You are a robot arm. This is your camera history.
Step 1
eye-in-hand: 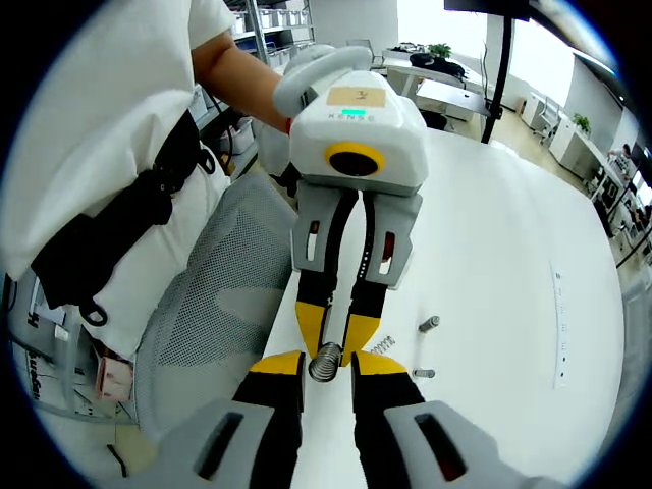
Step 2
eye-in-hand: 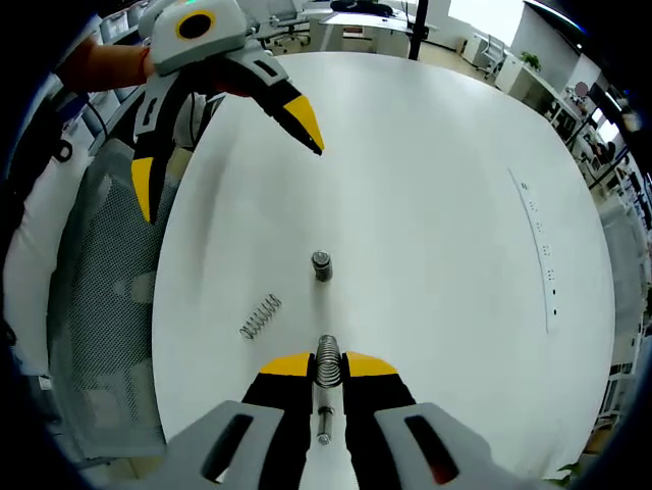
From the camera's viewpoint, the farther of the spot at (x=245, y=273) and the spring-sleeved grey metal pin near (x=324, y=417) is the spot at (x=245, y=273).
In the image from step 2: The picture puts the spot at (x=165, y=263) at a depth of 0.22 m.
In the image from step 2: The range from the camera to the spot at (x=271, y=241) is 0.23 m.
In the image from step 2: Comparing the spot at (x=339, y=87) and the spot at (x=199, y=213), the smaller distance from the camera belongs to the spot at (x=199, y=213).
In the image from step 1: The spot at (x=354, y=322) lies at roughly 0.14 m from the camera.
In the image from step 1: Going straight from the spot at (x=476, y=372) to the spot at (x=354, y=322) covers 0.28 m.
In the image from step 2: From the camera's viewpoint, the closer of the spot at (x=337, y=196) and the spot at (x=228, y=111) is the spot at (x=337, y=196).
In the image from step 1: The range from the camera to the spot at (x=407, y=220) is 0.13 m.
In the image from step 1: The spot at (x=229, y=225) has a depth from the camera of 0.29 m.
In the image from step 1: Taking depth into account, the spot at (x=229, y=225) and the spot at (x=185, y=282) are 0.11 m apart.
